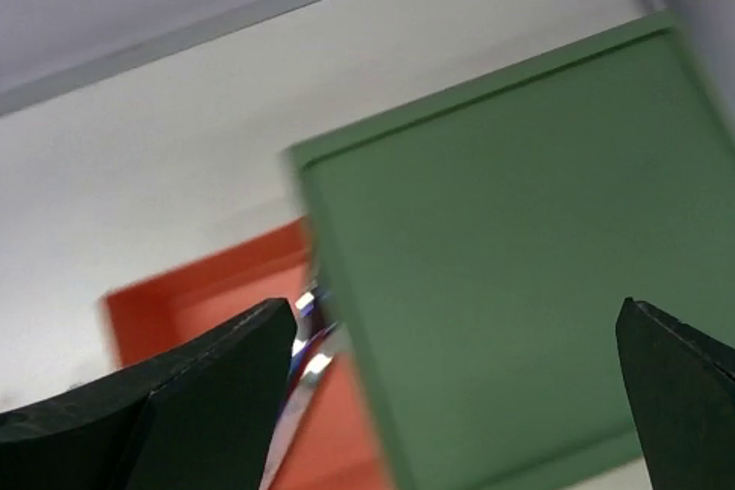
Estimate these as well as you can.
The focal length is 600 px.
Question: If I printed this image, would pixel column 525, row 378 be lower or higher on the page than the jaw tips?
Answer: lower

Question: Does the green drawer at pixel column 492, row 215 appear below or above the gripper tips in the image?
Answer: above

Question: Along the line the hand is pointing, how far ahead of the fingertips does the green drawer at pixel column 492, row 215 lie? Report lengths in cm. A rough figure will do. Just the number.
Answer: 10

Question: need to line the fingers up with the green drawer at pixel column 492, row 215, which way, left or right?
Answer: right

